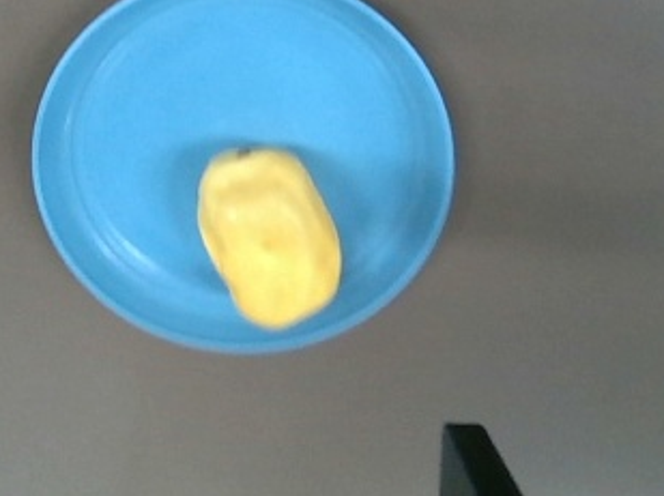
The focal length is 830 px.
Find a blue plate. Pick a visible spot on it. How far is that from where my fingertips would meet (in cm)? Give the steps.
Where the fingertips would meet: pixel (204, 441), depth ~ 16.4 cm
Blue plate: pixel (222, 59), depth ~ 39.0 cm
Ahead = object depth - fingertip depth = 39.0 - 16.4 = 22.6 cm
Right of the fingertips ~ -0.6 cm
Down from the fingertips ~ -9.7 cm
Distance = sqrt(ahead**2 + right**2 + down**2) = sqrt(22.6**2 + (-0.6)**2 + (-9.7)**2) = 24.6 cm
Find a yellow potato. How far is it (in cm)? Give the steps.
Location: (269, 237)
Edge pixels: (228, 152), (309, 313)
Span in the image = sqrt((309 - 228)**2 + (313 - 152)**2) = 180 px
Actual span ~ 8.5 cm
Depth = focal length * actual span / span in the image = 830 * 8.5 / 180 = 39.2 cm
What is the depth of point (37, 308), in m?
0.444
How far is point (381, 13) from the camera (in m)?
0.384
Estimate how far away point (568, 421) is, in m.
0.463
